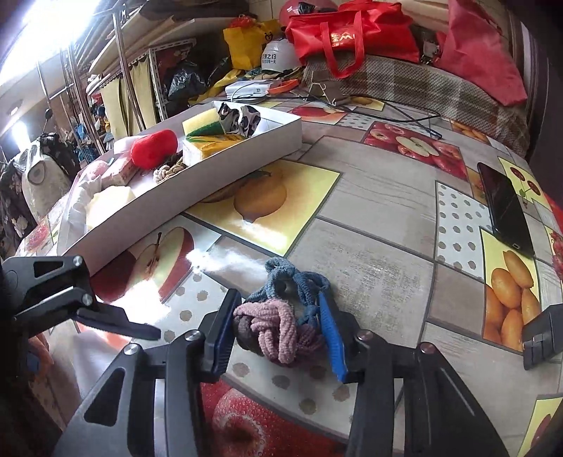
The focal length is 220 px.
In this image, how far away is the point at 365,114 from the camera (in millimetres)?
339

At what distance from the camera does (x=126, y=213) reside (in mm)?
149

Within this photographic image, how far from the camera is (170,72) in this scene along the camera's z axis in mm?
758

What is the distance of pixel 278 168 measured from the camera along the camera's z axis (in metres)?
0.226

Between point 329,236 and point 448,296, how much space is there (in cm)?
10.2

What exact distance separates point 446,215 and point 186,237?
239 millimetres

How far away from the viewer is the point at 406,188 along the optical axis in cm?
18.9

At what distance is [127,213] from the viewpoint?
0.495ft

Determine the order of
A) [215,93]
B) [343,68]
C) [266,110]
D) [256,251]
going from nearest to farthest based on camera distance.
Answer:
1. [256,251]
2. [266,110]
3. [343,68]
4. [215,93]

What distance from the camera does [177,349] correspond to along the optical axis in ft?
0.218

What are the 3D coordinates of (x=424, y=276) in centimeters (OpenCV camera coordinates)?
(10.3, 2.7, 12.6)

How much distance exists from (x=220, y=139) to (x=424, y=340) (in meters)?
0.245

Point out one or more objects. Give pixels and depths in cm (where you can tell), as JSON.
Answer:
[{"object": "knotted rope toy", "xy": [281, 323]}, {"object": "white tray", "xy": [197, 197], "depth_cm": 19.5}]

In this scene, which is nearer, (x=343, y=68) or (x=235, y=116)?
(x=235, y=116)

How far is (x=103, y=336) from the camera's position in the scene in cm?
11.4

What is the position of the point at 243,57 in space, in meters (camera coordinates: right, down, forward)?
(-0.147, -0.750, 0.655)

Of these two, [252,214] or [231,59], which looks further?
[231,59]

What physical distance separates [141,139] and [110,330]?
25.3 centimetres
